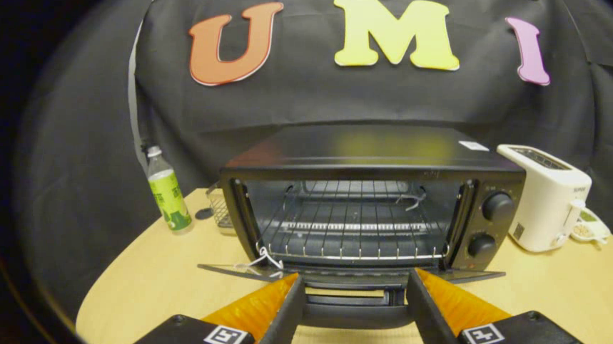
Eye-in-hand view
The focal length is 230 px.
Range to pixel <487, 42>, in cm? around 43.0 cm
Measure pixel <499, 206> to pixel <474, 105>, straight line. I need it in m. around 0.495 m
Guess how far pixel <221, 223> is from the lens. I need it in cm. around 42.7 cm
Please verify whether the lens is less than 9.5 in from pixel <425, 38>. no
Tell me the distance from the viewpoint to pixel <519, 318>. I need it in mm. around 43 mm
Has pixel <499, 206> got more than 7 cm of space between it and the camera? yes
